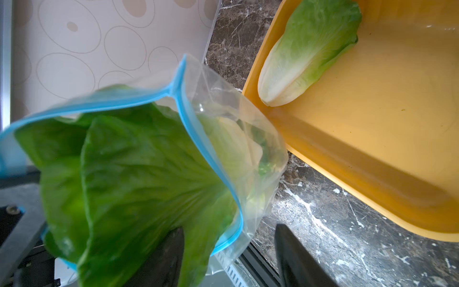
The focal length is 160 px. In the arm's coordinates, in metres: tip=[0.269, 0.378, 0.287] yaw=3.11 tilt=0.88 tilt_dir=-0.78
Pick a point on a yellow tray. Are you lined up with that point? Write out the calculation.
Yellow tray: pixel (370, 126)
Where the gripper would land if it went straight down: (328, 182)
Error right in the picture: about 0.064 m
Error up in the picture: about 0.091 m
Picture right, in the arm's axes = (cos(yaw), sin(yaw)) = (cos(3.11), sin(3.11)) = (-1.000, 0.032)
Picture up, in the arm's axes = (-sin(yaw), cos(yaw)) = (-0.032, -1.000)
Move = error right * picture right + error up * picture up = 0.064 * (-1.000, 0.032) + 0.091 * (-0.032, -1.000) = (-0.067, -0.089) m
Target = tip + move = (0.269, 0.378) + (-0.067, -0.089) = (0.202, 0.289) m
Distance to move = sqrt((-0.067)^2 + (-0.089)^2) = 0.111 m
Lined up (within 0.02 m)? 0.111 >= 0.02, so no
